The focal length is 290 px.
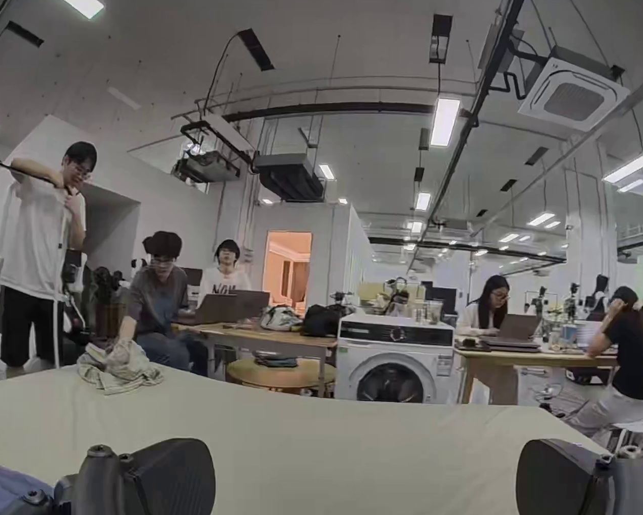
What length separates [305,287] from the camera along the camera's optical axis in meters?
6.656

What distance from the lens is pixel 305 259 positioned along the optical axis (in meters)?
6.757

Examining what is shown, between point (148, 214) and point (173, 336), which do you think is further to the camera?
point (148, 214)

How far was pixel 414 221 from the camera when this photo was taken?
8.108 meters

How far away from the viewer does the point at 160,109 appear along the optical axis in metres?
6.012

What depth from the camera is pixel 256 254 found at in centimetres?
674.9

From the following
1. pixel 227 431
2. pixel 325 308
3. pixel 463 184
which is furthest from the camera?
pixel 463 184

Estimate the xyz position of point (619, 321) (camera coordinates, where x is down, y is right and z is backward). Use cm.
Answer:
(24.1, 140.6, -83.9)

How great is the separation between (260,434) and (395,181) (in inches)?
320.08

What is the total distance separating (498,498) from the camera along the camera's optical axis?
0.346 m

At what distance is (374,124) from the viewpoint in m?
6.538

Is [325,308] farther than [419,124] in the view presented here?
No

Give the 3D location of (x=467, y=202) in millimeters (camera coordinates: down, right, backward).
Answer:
(-1759, 4273, -7824)

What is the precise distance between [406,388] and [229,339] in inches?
38.82

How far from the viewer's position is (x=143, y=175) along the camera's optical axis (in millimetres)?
4625

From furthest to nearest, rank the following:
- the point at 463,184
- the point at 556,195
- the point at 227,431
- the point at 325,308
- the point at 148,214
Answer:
the point at 463,184
the point at 556,195
the point at 148,214
the point at 325,308
the point at 227,431

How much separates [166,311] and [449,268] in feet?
23.872

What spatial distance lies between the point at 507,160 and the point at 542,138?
4.818 feet

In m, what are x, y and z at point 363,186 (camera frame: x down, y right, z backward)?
(-2.093, 1.169, -8.297)

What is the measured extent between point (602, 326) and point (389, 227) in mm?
7421

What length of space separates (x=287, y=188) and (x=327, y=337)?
5156 millimetres

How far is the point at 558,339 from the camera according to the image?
4.344 ft

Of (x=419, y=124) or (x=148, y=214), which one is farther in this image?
(x=419, y=124)
